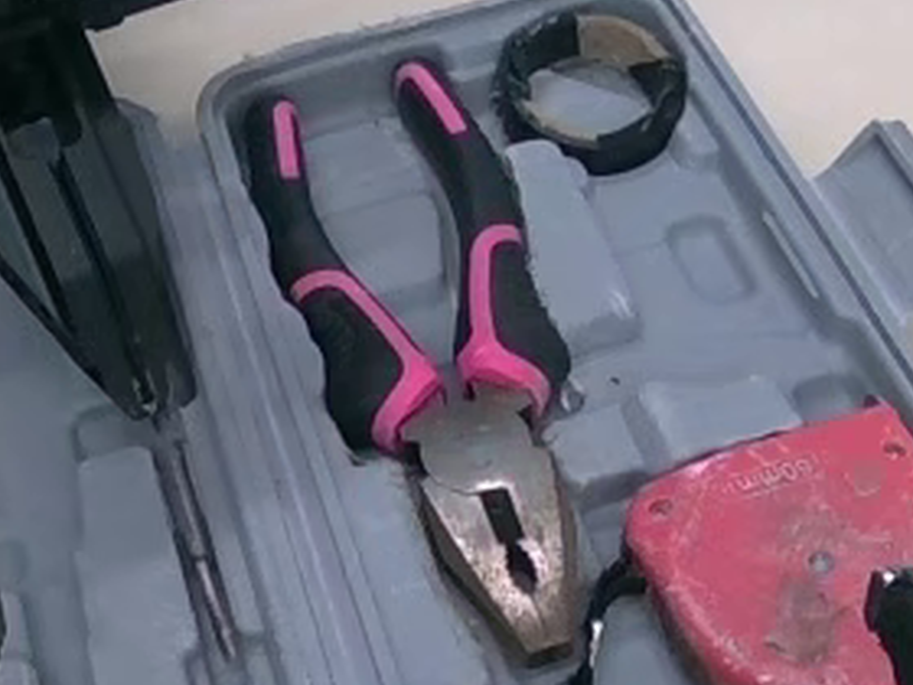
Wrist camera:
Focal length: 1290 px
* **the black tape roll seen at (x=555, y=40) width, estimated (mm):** 44
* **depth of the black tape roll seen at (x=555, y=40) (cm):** 30.8
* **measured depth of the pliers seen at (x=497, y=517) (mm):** 241
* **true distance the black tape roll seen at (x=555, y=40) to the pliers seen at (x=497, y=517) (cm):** 13.4
